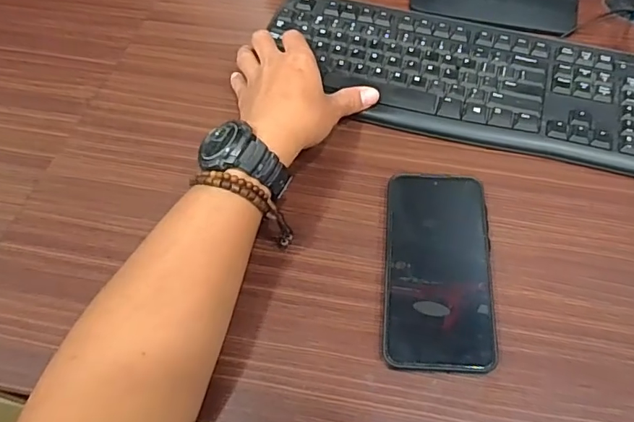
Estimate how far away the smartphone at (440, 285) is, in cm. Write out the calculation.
Opposite edges: (440, 176), (440, 372)
Physical size across the line of sight ~ 15.1 cm
Apparent size = 372 - 176 = 196 px
Focal length ~ 480 px
Distance from the camera = focal length * physical size / apparent size = 480 * 15.1 / 196 = 37.0 cm
